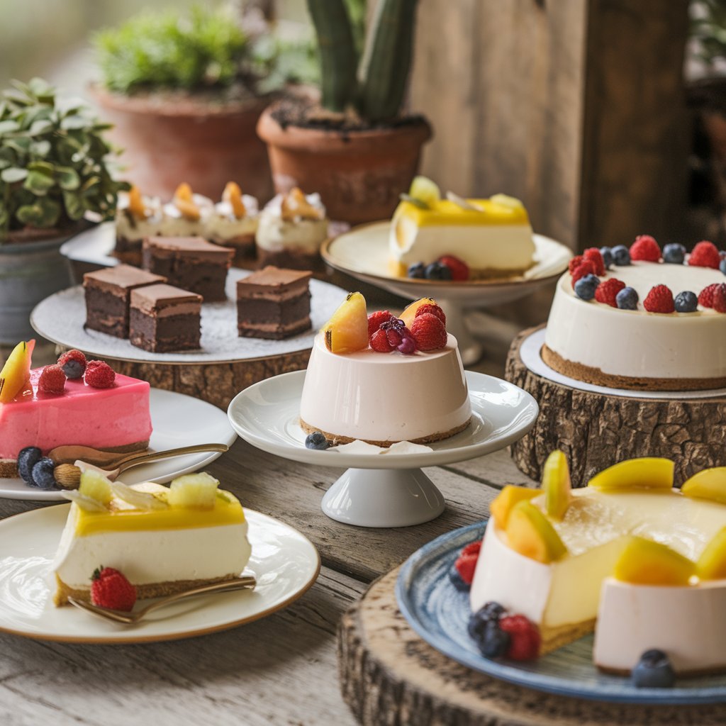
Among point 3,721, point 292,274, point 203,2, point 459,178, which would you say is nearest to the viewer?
point 3,721

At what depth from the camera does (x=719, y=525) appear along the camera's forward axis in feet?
8.37

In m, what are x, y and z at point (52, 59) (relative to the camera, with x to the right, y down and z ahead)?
(-1.50, -1.46, 9.47)

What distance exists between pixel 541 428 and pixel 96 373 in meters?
0.86

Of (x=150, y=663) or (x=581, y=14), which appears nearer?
(x=150, y=663)

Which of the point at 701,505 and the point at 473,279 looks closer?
the point at 701,505

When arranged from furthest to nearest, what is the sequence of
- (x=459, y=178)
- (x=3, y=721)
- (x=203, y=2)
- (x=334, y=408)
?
(x=203, y=2), (x=459, y=178), (x=334, y=408), (x=3, y=721)

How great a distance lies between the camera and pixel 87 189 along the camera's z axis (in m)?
4.94

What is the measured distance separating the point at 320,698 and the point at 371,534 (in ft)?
2.58

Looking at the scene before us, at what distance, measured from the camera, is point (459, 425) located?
3.30 m

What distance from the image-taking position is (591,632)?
2474 mm

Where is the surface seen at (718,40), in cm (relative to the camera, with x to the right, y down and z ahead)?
(118, -107, 649)

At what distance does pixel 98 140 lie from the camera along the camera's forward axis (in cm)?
505

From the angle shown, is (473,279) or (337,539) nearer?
(337,539)

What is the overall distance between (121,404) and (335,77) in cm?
240

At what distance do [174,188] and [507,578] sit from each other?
186 inches

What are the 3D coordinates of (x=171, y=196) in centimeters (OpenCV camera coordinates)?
(-69, -60, 703)

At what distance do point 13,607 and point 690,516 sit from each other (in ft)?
3.09

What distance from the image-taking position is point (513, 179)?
5908 mm

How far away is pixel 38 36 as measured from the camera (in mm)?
9484

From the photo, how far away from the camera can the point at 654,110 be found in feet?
18.3

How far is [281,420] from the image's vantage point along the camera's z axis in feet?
11.1

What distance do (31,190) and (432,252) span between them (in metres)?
0.99
